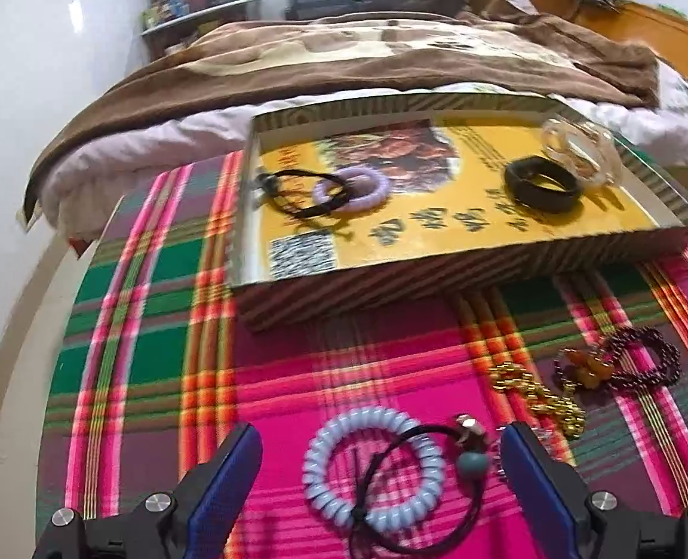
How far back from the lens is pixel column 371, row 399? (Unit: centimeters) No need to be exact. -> Close to 15 centimeters.
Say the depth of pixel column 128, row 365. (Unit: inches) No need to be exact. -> Depth: 7 inches.
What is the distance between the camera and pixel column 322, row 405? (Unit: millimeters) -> Around 154 millimeters.
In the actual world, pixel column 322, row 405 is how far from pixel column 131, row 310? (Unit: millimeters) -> That's roughly 145 millimeters.
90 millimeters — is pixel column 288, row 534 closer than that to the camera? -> nope
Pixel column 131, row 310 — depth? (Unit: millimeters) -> 209 millimeters, roughly.
